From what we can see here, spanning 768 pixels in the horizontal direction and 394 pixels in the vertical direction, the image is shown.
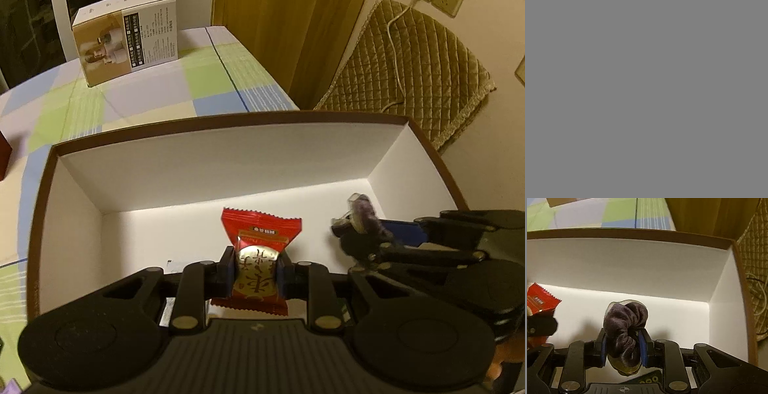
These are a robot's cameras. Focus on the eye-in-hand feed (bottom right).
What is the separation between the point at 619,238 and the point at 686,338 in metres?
0.149

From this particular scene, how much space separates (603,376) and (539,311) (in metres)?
0.113

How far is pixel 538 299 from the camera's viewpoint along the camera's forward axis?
0.154m

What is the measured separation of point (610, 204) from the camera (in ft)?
1.363

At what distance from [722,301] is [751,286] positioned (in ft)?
1.774

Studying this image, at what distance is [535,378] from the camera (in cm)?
5.3

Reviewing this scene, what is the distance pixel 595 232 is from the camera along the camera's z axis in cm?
18.3

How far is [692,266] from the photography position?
0.203m

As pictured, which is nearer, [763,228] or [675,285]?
[675,285]

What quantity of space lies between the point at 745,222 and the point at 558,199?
783mm

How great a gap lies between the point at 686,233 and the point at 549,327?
0.158 m

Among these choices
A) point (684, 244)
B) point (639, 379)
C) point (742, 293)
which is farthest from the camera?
point (639, 379)

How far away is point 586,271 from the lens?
0.239 metres

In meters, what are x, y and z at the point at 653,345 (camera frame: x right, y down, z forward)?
(0.004, 0.028, 0.103)

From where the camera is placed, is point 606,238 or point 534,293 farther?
point 606,238

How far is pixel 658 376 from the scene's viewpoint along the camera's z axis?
20.4 centimetres

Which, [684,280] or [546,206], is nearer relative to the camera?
[684,280]

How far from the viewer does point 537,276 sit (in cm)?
26.8

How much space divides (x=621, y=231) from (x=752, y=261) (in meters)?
0.655

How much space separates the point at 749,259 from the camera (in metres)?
0.668

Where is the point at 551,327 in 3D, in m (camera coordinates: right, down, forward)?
(-0.087, 0.029, 0.149)

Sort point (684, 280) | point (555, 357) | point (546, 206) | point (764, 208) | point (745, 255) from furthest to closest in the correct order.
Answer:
point (745, 255) → point (764, 208) → point (546, 206) → point (684, 280) → point (555, 357)

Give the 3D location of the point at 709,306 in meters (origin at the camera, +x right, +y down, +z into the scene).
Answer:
(0.090, 0.015, 0.255)
